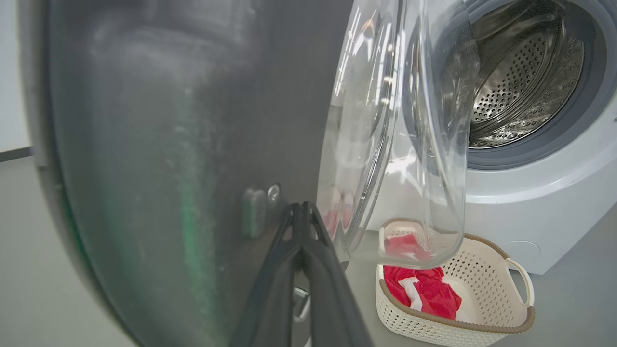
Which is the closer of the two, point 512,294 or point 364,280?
point 512,294

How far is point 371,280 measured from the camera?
0.60 meters

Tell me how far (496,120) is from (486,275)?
17.48 inches

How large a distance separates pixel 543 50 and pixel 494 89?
132mm

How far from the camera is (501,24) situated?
55.3cm

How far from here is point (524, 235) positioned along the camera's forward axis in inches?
21.15

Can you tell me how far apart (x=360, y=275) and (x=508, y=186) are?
389 millimetres

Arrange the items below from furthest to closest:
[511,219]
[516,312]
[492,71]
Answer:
[492,71], [511,219], [516,312]

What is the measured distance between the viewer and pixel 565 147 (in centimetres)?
43.0

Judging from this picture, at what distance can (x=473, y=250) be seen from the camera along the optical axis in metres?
0.56

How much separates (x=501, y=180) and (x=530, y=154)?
7.3 centimetres

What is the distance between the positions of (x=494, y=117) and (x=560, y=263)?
0.45 metres

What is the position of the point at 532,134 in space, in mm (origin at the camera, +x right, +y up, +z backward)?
(449, 65, -463)

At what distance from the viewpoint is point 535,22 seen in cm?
52.8

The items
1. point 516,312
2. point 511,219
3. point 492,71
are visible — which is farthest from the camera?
point 492,71

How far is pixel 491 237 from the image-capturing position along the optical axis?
562 millimetres

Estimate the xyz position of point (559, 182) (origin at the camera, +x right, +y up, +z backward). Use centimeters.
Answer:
(50.6, -3.1, -46.0)

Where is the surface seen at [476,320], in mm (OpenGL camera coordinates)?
(371, -334, -510)

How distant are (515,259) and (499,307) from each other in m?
0.17

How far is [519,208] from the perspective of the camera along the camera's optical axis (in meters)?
0.50

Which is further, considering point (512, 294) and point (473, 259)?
point (473, 259)

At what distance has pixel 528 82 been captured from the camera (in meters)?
0.61

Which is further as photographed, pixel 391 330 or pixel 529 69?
pixel 529 69
